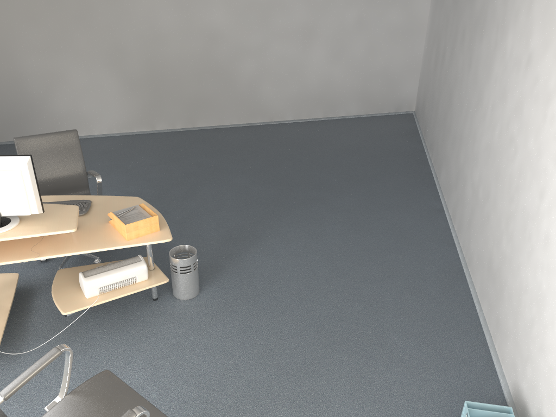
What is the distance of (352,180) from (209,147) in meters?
2.15

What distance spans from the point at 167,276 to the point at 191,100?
4.01m

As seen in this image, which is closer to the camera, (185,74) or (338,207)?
(338,207)

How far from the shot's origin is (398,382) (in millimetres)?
3012

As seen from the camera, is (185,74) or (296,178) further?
(185,74)

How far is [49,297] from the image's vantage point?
371 cm

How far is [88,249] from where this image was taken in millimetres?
2971

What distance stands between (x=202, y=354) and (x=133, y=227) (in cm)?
96

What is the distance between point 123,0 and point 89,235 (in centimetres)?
455

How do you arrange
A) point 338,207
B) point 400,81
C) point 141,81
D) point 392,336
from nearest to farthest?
point 392,336 → point 338,207 → point 141,81 → point 400,81

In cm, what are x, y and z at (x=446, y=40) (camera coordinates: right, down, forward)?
(213, -212, 609)

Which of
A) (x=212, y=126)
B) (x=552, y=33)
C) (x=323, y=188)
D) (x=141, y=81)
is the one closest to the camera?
(x=552, y=33)

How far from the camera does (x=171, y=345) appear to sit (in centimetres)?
327

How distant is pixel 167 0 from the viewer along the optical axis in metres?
6.62

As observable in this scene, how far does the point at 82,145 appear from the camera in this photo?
679cm

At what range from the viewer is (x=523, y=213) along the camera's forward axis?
297 centimetres

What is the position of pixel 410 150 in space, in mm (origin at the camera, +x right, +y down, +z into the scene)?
(1882, -820, 6827)

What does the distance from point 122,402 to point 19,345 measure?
1496mm

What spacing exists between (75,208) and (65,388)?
1280mm

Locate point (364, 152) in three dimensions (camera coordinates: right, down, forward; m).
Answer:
(1.20, -0.79, 6.73)

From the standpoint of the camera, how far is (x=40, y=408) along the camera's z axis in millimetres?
2794

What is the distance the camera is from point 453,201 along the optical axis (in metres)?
4.93

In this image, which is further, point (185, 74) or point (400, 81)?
point (400, 81)
